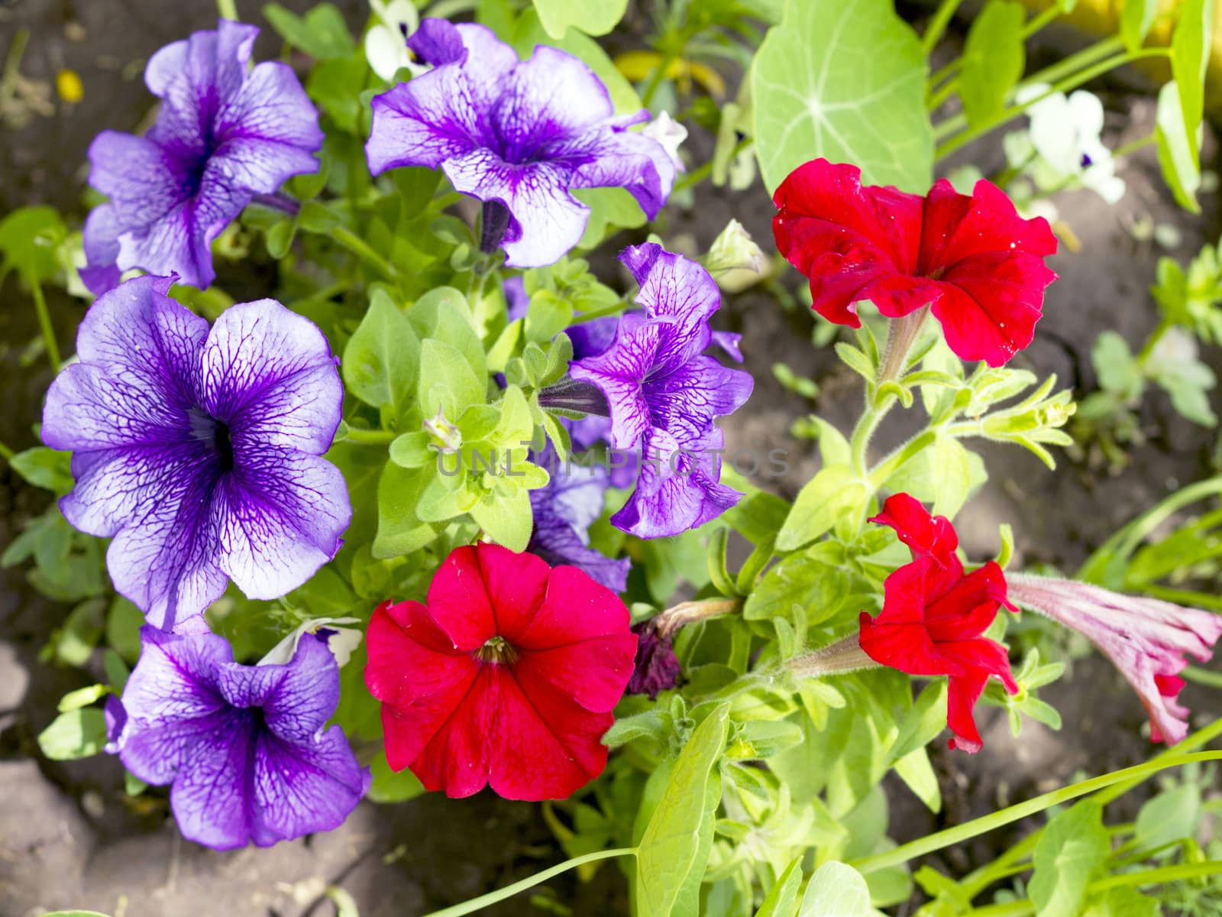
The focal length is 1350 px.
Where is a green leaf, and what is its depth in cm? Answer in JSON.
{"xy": [383, 358], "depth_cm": 28.1}
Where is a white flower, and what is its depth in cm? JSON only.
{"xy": [1072, 138], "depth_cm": 39.2}
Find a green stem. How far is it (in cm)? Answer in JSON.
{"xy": [1029, 104], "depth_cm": 38.5}
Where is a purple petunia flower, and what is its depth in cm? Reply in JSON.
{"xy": [199, 448], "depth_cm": 27.1}
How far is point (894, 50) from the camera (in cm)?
38.5
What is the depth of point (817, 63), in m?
0.38
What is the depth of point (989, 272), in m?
0.26
